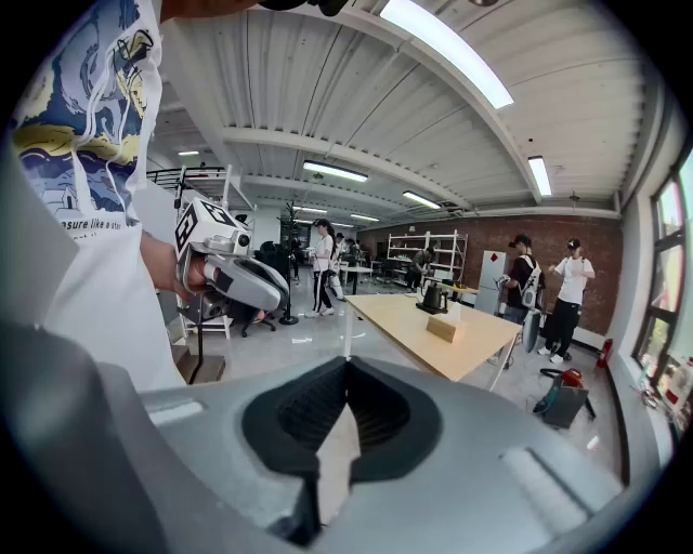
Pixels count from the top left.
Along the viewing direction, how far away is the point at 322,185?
4.12 meters
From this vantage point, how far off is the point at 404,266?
5.53 meters
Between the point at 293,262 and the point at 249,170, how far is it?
2.91 meters
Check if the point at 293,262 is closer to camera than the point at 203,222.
No
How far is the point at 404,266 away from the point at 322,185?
3.73 meters
